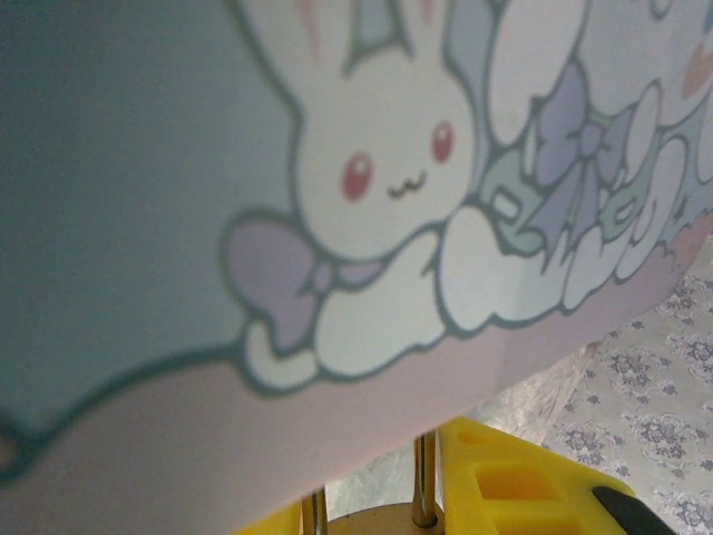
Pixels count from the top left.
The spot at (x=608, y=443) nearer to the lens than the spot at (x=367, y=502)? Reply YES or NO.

NO

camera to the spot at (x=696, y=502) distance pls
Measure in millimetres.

approx. 481 millimeters

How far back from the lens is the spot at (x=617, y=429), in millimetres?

approx. 541 millimeters

